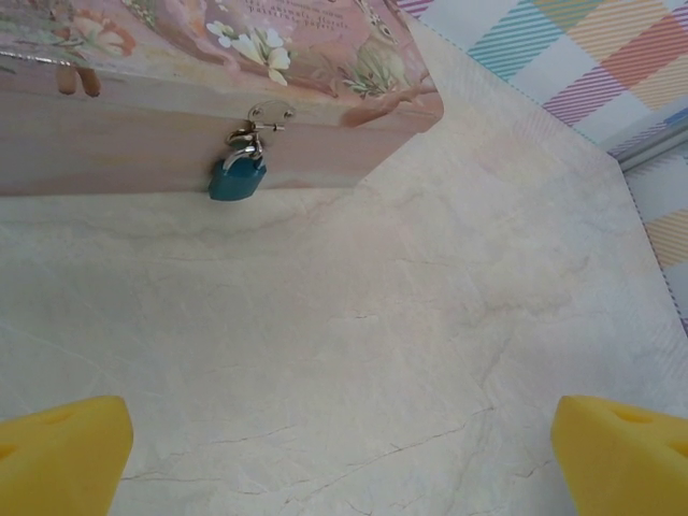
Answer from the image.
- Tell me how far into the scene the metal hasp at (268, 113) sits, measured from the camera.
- Approximately 17.9 cm
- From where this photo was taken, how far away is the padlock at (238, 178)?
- Approximately 20.7 cm
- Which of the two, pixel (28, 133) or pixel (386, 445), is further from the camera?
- Pixel (386, 445)
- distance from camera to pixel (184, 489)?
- Approximately 17.6 cm
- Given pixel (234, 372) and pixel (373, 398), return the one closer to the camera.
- Pixel (234, 372)
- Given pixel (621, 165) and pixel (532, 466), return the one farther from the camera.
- Pixel (621, 165)
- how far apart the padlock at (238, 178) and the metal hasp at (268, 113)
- Approximately 4.1 cm
